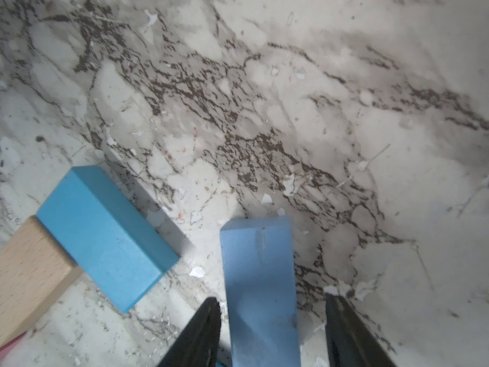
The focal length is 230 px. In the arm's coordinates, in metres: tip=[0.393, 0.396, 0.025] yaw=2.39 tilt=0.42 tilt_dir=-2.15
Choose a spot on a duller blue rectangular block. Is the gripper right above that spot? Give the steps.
Duller blue rectangular block: at (259, 290)
Going straight down, the gripper lands at: (269, 312)
Error right in the image ≈ -0.005 m
Error up in the image ≈ 0.009 m
Image right, in the arm's axes = (cos(yaw), sin(yaw)) = (cos(2.39), sin(2.39)) = (-0.731, 0.683)
Image up, in the arm's axes = (-sin(yaw), cos(yaw)) = (-0.683, -0.731)
Move = error right * image right + error up * image up = -0.005 * (-0.731, 0.683) + 0.009 * (-0.683, -0.731) = (-0.002, -0.010) m
New position = tip + move = (0.393, 0.396) + (-0.002, -0.010) = (0.391, 0.386) m
Length of the move = sqrt((-0.002)^2 + (-0.010)^2) = 0.010 m
Lined up (within 0.02 m)? 0.010 < 0.02, so yes
